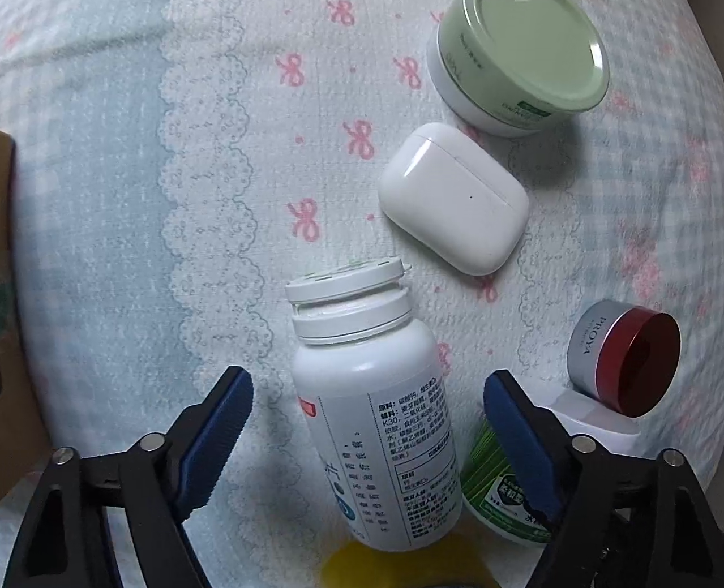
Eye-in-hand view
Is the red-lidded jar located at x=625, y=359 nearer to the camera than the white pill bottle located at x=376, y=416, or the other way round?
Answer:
The white pill bottle
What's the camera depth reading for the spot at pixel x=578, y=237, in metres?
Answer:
Approximately 0.143 meters
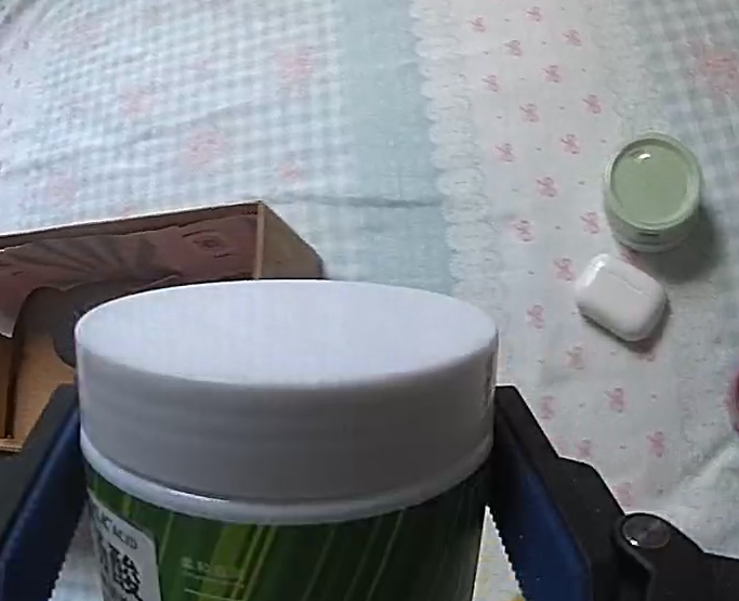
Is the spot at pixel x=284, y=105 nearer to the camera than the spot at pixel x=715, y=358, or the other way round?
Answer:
The spot at pixel x=715, y=358
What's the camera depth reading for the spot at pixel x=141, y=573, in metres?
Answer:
Approximately 0.084 meters
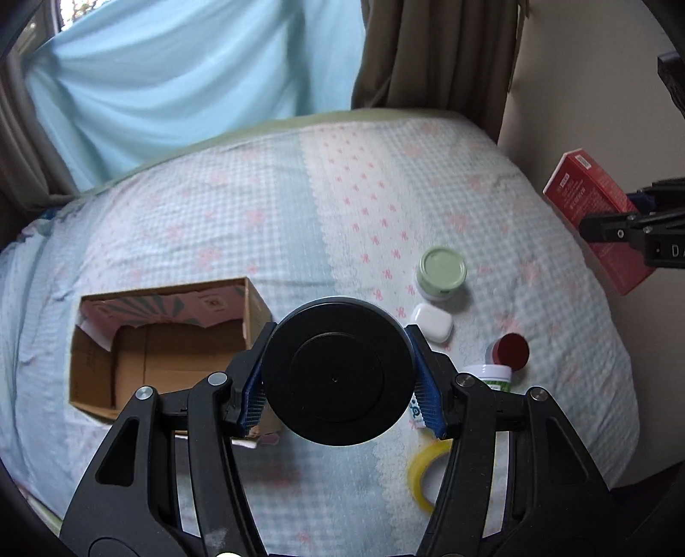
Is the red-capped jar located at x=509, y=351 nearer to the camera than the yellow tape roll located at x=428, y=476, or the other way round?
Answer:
The yellow tape roll
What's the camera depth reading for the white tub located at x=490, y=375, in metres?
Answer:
Approximately 0.242 meters
